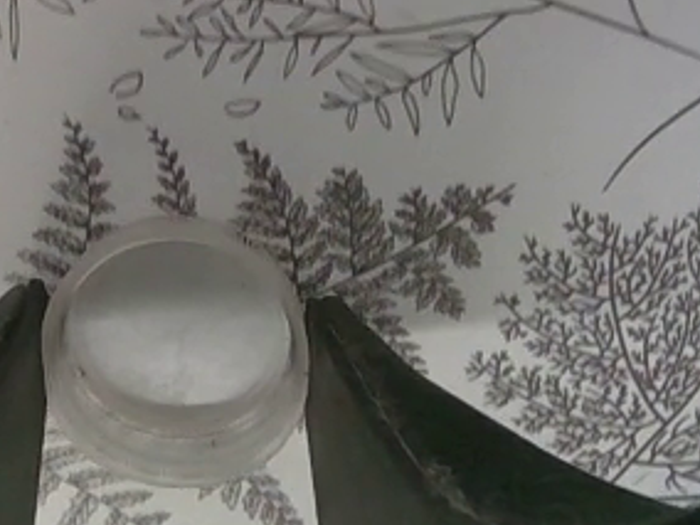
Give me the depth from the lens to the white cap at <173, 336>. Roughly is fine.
I'd say 15 cm.

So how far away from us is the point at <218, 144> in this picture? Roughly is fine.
14 cm, roughly.

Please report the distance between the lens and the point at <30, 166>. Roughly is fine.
The depth is 14 cm.

